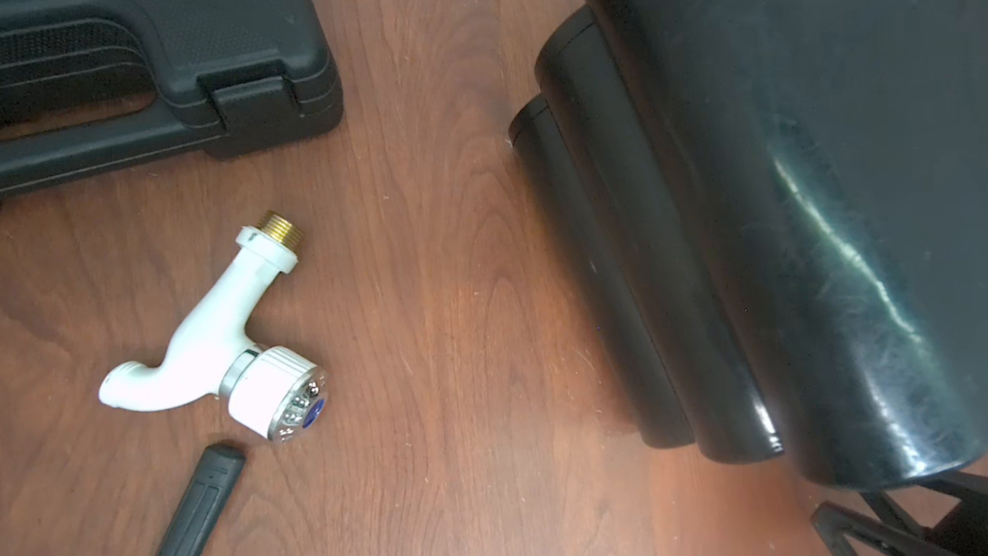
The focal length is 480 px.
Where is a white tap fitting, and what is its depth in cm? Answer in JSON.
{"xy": [269, 381], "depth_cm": 21.6}
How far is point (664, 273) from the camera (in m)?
0.210
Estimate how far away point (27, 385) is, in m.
0.217
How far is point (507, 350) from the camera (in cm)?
28.8
